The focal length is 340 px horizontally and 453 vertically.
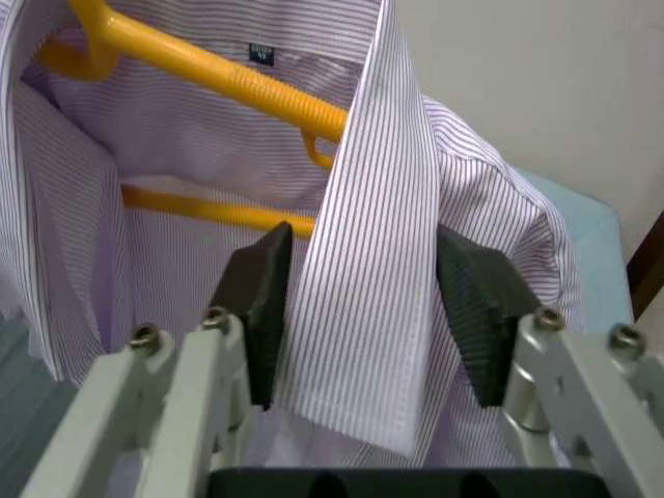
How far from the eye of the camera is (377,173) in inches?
5.06

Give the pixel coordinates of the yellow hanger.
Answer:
(229,84)

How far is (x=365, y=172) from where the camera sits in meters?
0.127

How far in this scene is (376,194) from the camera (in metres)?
0.127

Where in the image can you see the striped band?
[362, 312]
